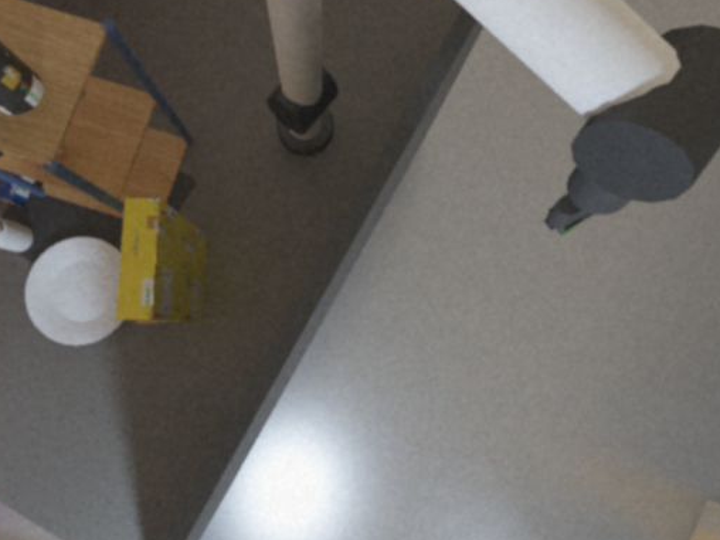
**how far apart the plate at (75, 291) and pixel (571, 129)
In centimetres, please.**
About 193.3 cm

**Depth estimate for the box at (159, 264), please. In centimetres, please.**
About 71.1 cm

**Which sits further from the lens, the plate at (75, 291) or pixel (654, 373)?**
Pixel (654, 373)

**How far off is pixel (220, 287) from whoever took this picture? In centimetres, please.**
About 98.3 cm

